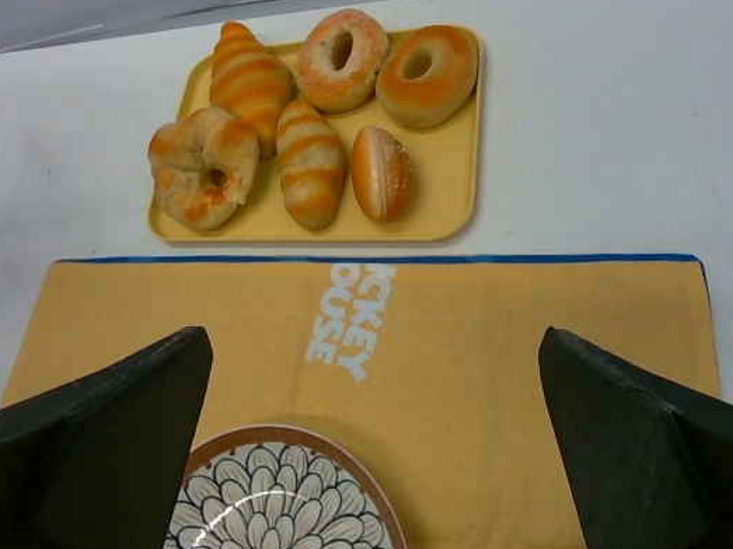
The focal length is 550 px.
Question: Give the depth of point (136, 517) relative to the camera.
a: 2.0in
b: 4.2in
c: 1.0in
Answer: b

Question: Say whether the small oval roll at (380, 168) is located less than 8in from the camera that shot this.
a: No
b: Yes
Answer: a

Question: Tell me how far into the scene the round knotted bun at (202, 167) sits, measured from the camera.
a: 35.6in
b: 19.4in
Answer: b

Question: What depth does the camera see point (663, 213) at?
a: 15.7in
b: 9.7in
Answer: a

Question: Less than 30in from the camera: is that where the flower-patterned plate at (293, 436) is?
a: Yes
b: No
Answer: a

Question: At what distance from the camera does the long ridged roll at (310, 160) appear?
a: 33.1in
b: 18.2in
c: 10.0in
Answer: b

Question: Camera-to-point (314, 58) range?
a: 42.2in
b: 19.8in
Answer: b

